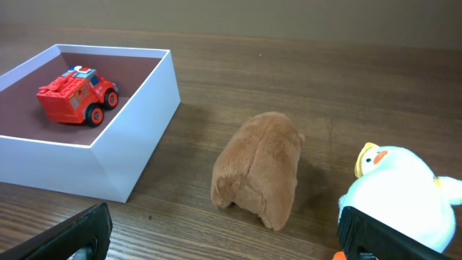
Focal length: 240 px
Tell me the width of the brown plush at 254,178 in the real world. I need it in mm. 70 mm
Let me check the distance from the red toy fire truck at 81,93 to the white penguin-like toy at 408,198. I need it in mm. 379 mm
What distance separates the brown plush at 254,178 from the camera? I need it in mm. 195 mm
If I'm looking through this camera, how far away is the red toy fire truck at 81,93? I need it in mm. 318 mm
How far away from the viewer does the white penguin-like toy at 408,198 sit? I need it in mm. 171 mm
